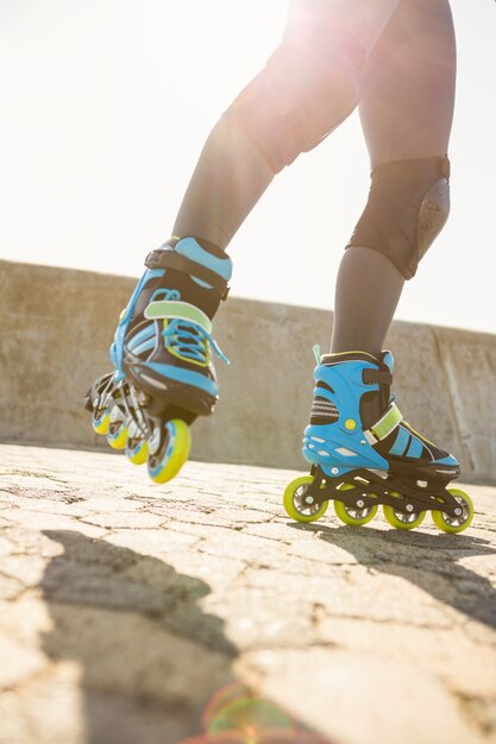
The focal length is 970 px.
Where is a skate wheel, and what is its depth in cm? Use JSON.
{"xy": [170, 452], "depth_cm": 112.0}
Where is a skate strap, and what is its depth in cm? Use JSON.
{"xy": [187, 269], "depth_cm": 125.3}
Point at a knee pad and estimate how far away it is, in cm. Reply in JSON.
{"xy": [297, 99], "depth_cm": 129.5}
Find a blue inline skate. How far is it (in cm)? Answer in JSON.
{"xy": [164, 358], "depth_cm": 116.9}
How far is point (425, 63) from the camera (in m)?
1.525
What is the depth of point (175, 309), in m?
1.228
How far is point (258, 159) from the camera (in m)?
1.309
